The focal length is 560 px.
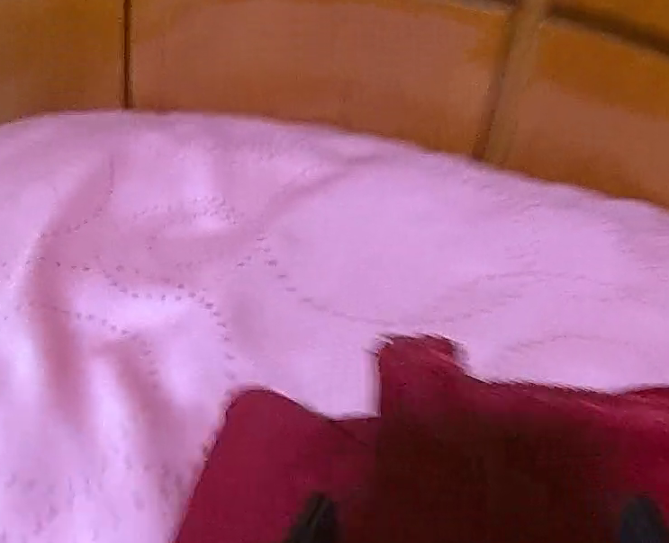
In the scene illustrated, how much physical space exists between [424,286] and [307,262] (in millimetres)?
67

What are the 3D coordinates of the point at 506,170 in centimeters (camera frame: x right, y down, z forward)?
(15.4, -9.7, 48.9)

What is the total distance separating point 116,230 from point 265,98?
0.253 meters

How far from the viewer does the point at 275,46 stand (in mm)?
498

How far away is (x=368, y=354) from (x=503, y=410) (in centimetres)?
7.4

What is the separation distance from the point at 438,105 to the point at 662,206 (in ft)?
0.747

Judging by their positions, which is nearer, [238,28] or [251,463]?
[251,463]

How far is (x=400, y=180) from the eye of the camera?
385 millimetres

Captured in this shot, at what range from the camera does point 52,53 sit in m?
0.569

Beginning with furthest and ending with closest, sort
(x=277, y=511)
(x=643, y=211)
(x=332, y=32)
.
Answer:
(x=332, y=32), (x=643, y=211), (x=277, y=511)

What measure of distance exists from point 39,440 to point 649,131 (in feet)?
1.611

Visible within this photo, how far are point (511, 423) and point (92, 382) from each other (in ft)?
0.602

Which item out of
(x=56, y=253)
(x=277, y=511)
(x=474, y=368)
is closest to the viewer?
(x=277, y=511)

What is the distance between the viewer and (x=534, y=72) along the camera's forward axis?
43.4 centimetres

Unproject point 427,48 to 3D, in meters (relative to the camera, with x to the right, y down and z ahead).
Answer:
(0.071, -0.199, 0.456)

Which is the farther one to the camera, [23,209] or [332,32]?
[332,32]

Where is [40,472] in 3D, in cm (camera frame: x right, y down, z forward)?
(-12.4, 7.2, 19.2)

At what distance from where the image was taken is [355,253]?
32.1cm

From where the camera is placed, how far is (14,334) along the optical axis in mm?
250

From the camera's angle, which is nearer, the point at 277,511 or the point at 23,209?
the point at 277,511

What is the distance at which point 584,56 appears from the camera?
410 millimetres

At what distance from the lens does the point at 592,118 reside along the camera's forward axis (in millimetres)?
434

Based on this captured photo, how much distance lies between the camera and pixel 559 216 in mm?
367
